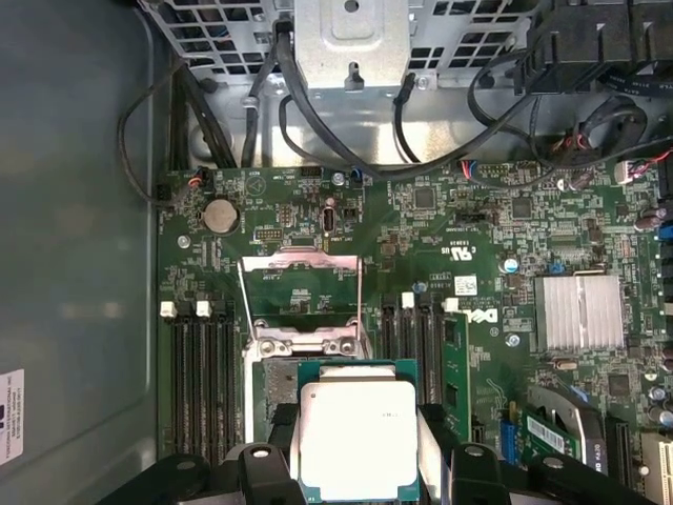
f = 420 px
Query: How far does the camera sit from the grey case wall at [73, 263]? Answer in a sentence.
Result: The depth is 17.6 cm.
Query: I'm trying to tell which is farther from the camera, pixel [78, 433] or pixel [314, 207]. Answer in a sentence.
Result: That would be pixel [314, 207].
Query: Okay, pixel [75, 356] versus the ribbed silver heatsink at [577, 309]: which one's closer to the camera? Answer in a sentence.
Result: Pixel [75, 356] is the nearer one.
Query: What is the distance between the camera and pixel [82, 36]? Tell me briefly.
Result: 18.6 cm or so.
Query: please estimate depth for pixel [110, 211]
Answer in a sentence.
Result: I'd say 20.7 cm.
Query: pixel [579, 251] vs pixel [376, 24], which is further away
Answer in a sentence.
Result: Pixel [579, 251] is the farther one.
